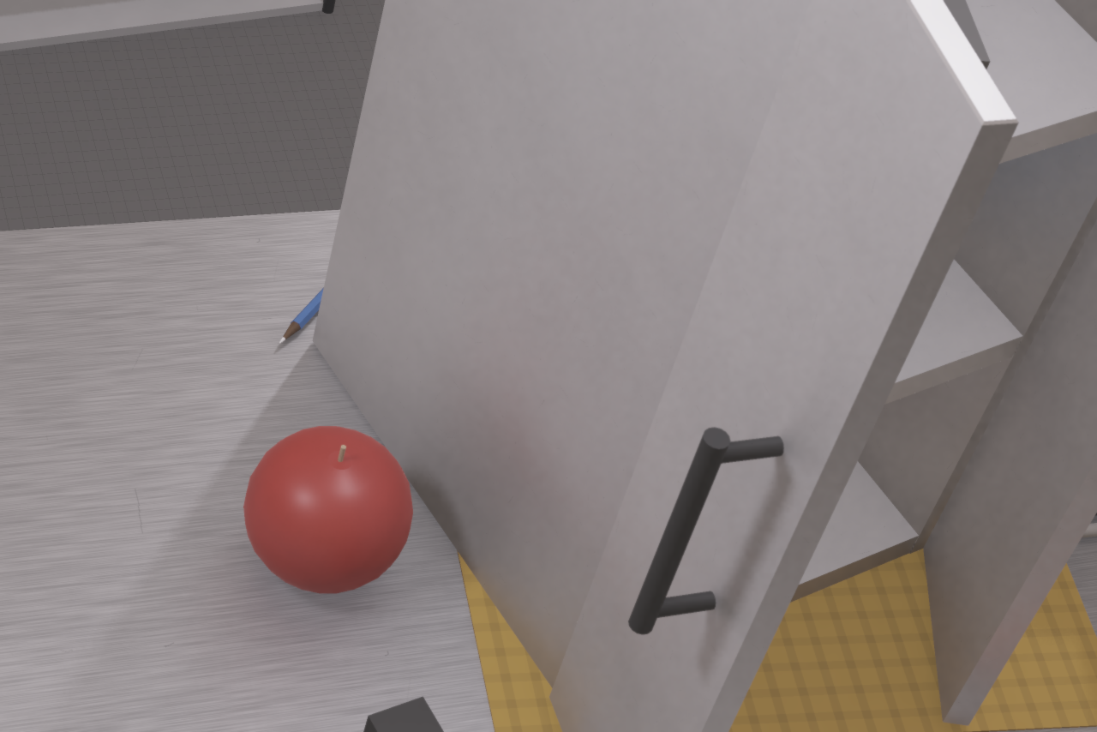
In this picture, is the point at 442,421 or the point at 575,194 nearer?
the point at 575,194

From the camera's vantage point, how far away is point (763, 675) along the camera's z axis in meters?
1.26

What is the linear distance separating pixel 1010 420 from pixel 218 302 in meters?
0.44

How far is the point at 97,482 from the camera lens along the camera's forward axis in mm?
1258

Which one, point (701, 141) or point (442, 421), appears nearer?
point (701, 141)

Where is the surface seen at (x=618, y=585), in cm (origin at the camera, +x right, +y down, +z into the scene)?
(3.2, 10.0, 112.5)

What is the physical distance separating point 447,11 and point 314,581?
287mm

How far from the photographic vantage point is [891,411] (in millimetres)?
1321

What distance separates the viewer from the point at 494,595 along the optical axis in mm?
1255

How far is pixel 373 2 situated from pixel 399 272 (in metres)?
1.65

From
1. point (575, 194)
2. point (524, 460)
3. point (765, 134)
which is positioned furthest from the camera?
point (524, 460)

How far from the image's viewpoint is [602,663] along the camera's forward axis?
1153 mm

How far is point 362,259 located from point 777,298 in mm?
377

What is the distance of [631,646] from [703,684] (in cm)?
7.6

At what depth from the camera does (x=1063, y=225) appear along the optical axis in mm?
1170

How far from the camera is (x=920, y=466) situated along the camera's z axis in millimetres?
1313

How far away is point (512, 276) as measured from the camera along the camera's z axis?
3.770ft

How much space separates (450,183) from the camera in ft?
3.85

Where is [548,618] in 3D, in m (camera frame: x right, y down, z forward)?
(0.000, 0.125, 1.213)

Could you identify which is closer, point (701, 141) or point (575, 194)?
point (701, 141)

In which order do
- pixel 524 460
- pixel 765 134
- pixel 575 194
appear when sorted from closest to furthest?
pixel 765 134
pixel 575 194
pixel 524 460

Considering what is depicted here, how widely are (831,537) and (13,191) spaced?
4.643 ft

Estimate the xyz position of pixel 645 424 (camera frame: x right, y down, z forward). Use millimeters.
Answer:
(43, 26, 1087)
